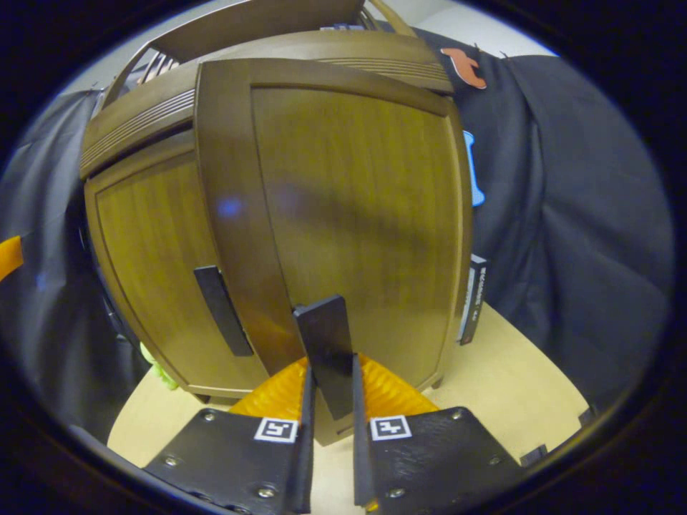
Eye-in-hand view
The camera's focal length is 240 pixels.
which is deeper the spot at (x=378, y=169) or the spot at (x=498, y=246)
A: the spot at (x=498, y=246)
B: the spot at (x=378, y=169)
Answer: A
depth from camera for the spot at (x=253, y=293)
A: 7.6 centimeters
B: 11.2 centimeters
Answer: B
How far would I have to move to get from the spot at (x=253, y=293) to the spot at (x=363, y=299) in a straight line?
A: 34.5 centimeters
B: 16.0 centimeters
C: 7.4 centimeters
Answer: C
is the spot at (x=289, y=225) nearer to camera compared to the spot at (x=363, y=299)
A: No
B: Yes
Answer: B
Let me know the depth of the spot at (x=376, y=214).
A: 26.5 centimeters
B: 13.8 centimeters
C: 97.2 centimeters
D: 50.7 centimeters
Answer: B
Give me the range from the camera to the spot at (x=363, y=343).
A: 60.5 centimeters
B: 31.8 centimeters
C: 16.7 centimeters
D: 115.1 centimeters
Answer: C
